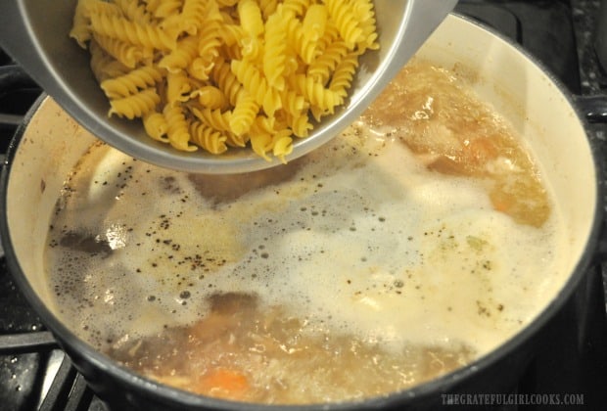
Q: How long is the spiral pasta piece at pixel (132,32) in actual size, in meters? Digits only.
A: 0.038
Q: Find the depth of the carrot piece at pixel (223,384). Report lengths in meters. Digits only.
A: 0.430
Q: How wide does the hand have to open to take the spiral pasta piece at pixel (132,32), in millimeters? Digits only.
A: 9
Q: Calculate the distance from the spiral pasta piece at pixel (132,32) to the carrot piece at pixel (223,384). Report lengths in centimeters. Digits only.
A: 15.6
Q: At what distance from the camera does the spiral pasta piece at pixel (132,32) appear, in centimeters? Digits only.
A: 45.0
